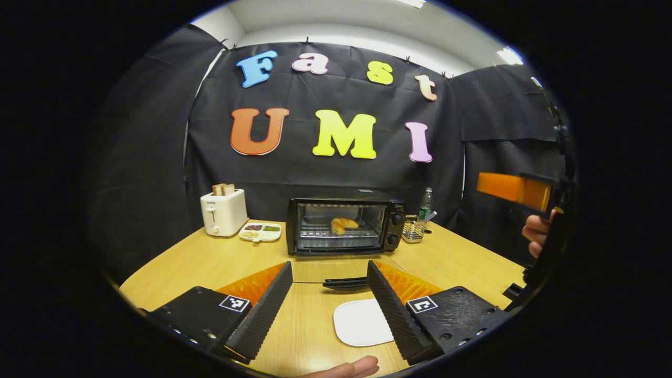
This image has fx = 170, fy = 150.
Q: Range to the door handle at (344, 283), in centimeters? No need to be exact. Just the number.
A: 30
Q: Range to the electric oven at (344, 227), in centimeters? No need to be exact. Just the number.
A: 49
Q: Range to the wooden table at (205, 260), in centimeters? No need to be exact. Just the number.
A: 31
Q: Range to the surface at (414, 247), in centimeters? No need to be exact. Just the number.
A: 49
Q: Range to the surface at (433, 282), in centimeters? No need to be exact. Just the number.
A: 30
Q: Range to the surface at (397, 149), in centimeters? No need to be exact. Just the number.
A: 85
